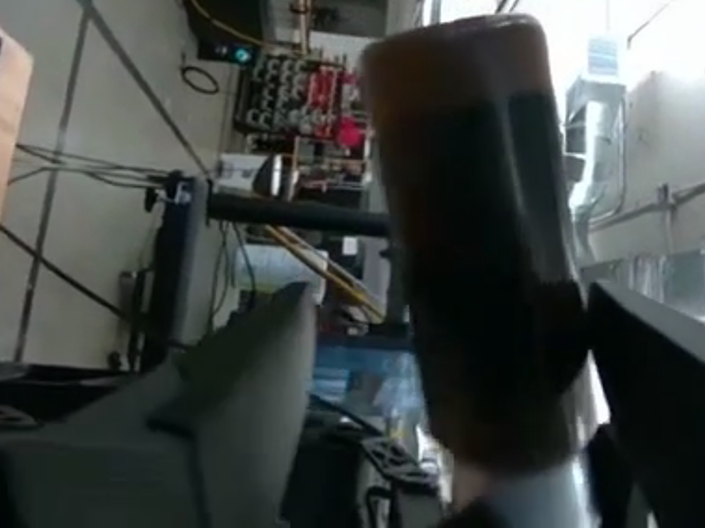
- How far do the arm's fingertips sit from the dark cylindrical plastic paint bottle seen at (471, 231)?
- 21 millimeters
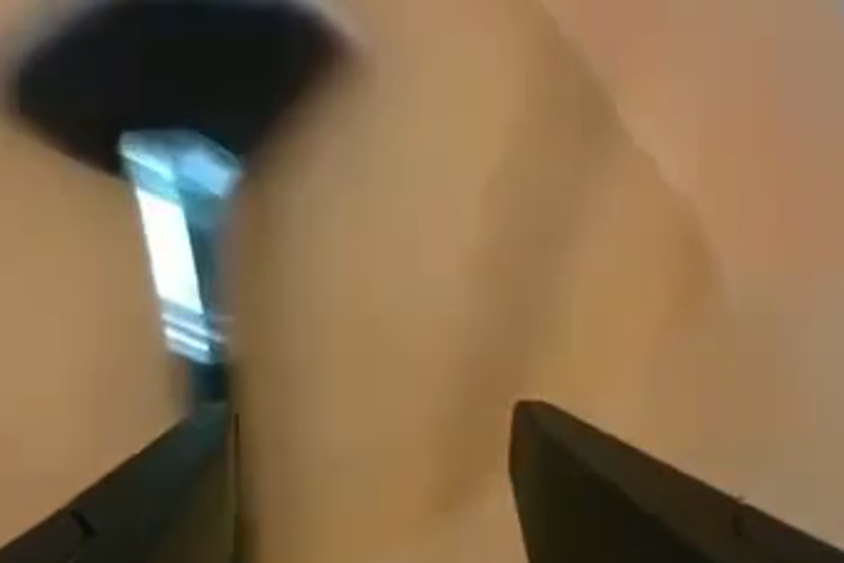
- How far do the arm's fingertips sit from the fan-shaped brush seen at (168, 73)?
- 97 millimeters
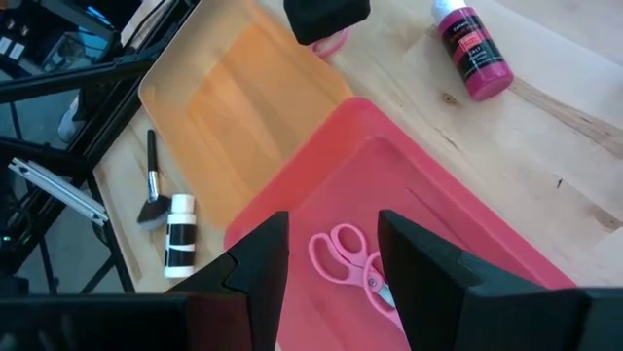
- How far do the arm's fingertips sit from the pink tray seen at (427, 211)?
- 192 millimeters
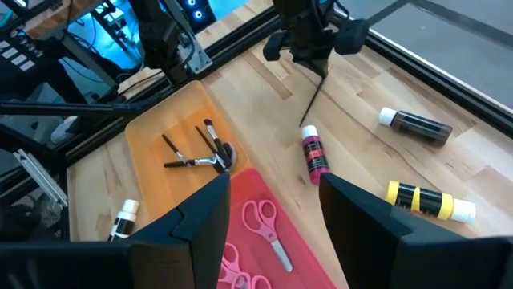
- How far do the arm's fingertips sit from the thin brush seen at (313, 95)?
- 434 millimeters
